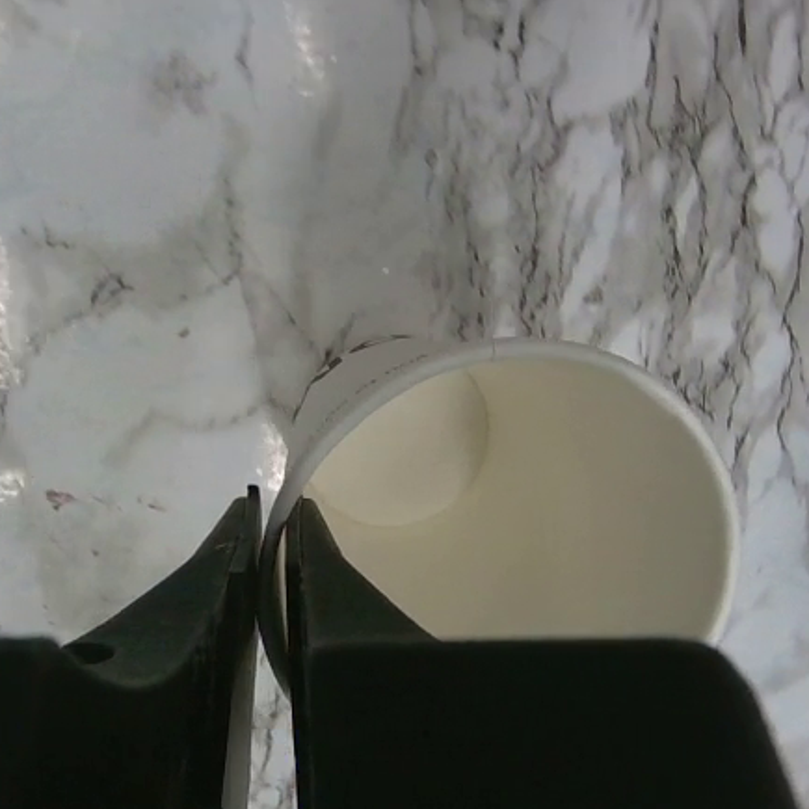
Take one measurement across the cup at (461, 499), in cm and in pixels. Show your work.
True size ~ 8.5 cm
Edge pixels: (268, 519), (727, 473)
Size in pixels = sqrt((727 - 268)**2 + (519 - 473)**2) = 461 px
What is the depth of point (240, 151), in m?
0.206
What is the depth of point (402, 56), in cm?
20.3
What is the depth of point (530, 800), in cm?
3.0
